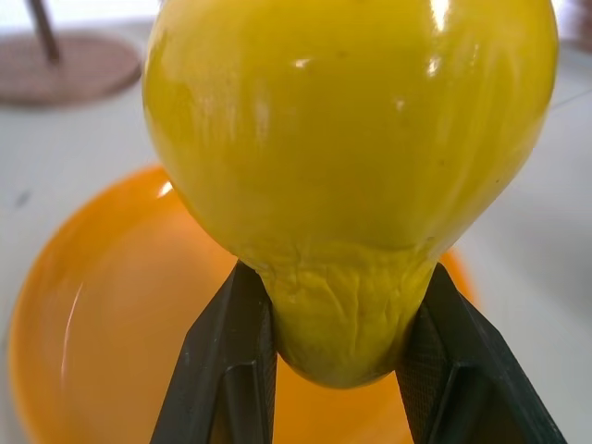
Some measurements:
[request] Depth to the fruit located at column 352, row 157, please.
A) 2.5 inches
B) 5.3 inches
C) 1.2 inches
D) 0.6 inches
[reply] A)
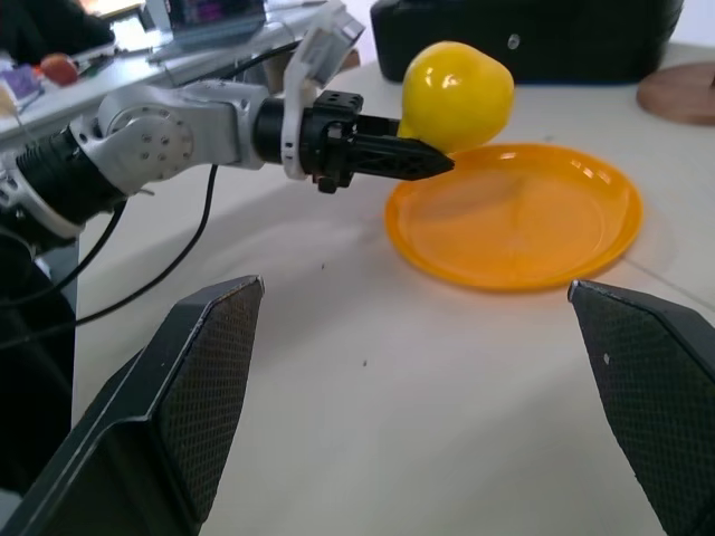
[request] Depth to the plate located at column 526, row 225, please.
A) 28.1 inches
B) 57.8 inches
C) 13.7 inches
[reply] C)
